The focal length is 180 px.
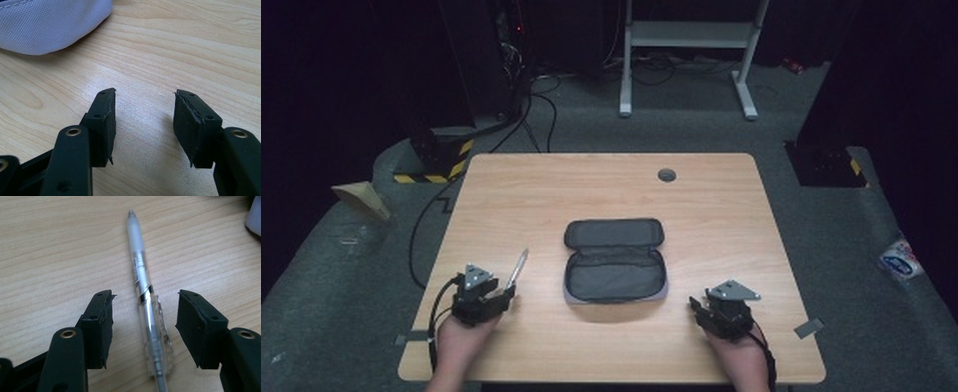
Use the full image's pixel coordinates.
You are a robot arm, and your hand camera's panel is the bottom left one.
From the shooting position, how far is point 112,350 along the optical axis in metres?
0.11

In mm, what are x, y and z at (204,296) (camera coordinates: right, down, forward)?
(54, 2, 131)

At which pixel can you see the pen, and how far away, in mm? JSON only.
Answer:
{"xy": [147, 302], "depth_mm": 106}

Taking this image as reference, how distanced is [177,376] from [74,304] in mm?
81

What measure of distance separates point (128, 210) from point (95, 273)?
0.08 metres

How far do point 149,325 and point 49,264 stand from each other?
9.3 centimetres

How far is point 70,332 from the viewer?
0.07m

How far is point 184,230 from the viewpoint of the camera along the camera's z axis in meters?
0.16

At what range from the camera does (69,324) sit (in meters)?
0.12

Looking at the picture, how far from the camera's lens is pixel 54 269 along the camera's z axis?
13.6 cm

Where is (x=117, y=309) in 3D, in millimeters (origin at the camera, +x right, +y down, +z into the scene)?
(-9, 11, 123)

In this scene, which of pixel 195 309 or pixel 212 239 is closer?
pixel 195 309

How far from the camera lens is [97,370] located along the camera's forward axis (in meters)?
0.10

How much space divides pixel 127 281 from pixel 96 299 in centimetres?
5.0

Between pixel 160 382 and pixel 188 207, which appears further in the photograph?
pixel 188 207

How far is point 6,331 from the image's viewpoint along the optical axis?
0.369 ft

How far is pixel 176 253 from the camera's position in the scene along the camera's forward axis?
0.489ft
